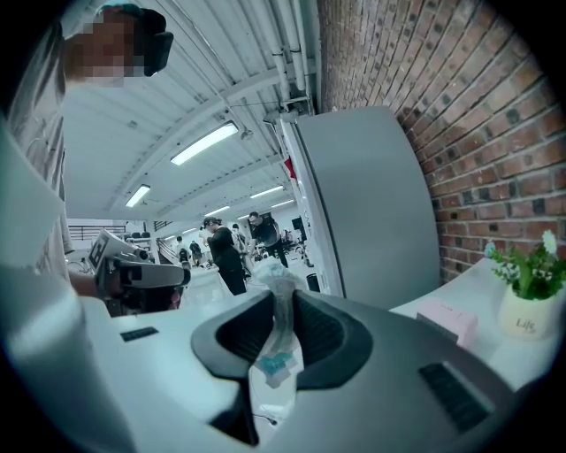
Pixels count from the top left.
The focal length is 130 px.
### Depth ordering question: the spot at (230, 211) in front of the spot at (372, 152) relative to the camera? Write 1 for yes and 0 for no.
0

### Given 0.18 meters, is the point @ (372, 204) nearer the camera than that? Write 1 for yes and 0 for no.
0

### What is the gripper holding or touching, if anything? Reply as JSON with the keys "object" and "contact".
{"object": "crinkled clear plastic item with some blue on it", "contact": "between the jaws"}

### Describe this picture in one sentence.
A wide-angle view over a gripper's dark jaws shows a large workshop-like room with several people, a brick wall on the right, and a potted plant with white flowers beside a pink box on a white surface.

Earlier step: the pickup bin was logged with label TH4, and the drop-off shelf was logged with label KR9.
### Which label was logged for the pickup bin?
The pickup bin was logged with label TH4.

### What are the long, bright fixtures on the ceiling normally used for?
They are used to light up the room.

### Range to the spot at (363, 226)? Roughly is fine. Tell me briefly.
The depth is 0.5 meters.

